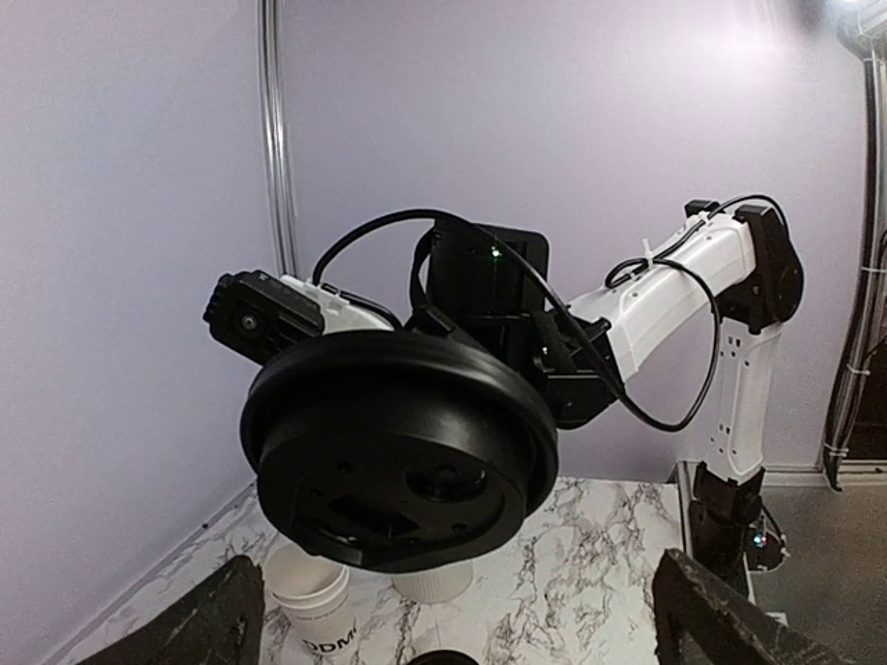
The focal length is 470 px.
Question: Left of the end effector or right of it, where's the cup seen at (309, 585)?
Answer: left

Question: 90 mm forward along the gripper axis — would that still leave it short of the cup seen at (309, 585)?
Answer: yes

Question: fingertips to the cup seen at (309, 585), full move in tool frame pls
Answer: left 139 mm, down 293 mm and forward 201 mm

